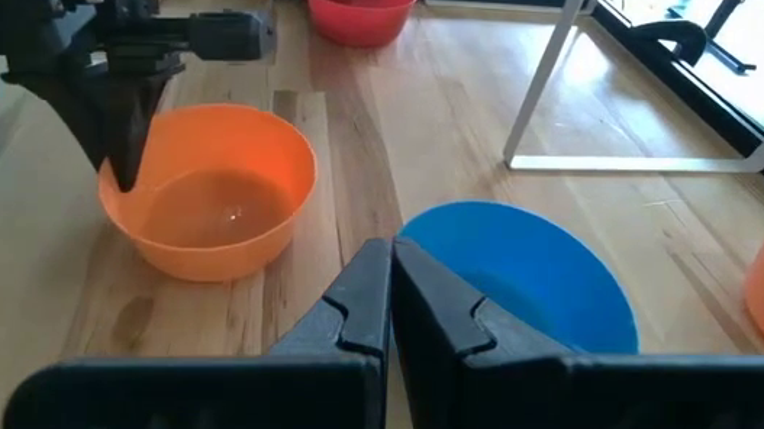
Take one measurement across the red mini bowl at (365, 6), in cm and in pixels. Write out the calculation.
True span ≈ 10.0 cm
Edge pixels: (309, 6), (412, 6)
Span in the image = 412 − 309 = 103 px
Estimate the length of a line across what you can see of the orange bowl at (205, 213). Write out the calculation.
True span ≈ 11.4 cm
Edge pixels: (142, 253), (287, 123)
Span in the image = √((287 − 142)² + (253 − 123)²) = 195 px
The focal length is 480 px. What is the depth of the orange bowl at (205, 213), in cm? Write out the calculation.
Distance = focal length × true span ÷ span in the image = 480 × 11.4 ÷ 195 = 28.1 cm
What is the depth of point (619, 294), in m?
0.231
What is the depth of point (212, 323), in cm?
25.0
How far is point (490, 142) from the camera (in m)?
0.391
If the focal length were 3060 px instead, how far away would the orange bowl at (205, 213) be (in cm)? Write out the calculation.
Distance = focal length × true span ÷ span in the image = 3060 × 11.4 ÷ 195 = 178.9 cm
